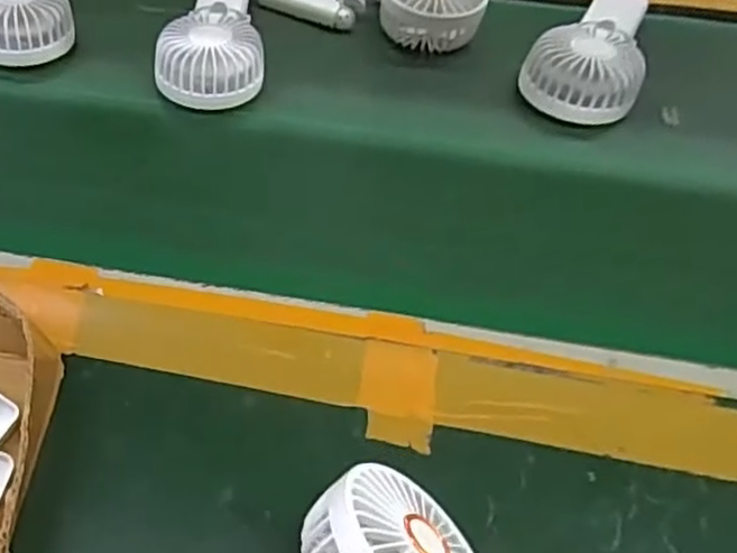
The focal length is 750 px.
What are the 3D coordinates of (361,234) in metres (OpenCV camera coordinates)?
(-0.008, -0.030, 0.576)

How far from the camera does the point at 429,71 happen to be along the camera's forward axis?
0.682 metres

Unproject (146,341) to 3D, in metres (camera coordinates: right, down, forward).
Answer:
(-0.138, 0.040, 0.449)

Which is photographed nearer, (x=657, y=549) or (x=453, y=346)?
(x=657, y=549)

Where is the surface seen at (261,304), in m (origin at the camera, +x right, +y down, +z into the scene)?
(-0.069, 0.018, 0.478)

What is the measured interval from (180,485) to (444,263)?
0.272m

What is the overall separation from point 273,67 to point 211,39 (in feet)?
0.252

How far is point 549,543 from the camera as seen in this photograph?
42.2 centimetres

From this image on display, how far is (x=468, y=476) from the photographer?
43.9cm

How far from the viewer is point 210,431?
0.426 meters

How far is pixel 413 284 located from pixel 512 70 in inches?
8.75

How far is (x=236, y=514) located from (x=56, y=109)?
1.227ft

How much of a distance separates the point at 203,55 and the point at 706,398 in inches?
16.15

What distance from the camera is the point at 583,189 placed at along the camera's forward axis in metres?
0.621

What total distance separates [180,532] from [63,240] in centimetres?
25.3

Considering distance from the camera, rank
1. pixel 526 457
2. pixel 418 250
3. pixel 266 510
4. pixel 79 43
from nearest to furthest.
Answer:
pixel 266 510 → pixel 526 457 → pixel 418 250 → pixel 79 43

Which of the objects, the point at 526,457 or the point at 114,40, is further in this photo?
the point at 114,40

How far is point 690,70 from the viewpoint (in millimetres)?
714

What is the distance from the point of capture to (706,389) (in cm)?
49.6

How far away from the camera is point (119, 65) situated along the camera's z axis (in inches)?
24.56

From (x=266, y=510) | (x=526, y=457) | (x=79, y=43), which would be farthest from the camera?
(x=79, y=43)

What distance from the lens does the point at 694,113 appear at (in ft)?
2.219
